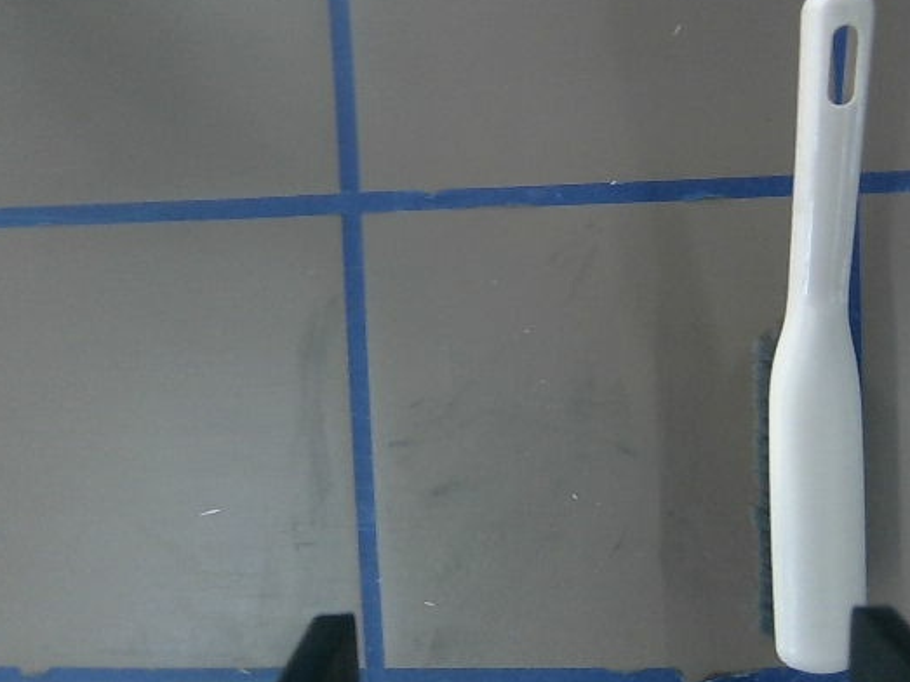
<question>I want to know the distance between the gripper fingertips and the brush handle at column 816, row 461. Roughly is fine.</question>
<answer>About 8 inches from the brush handle at column 816, row 461.</answer>
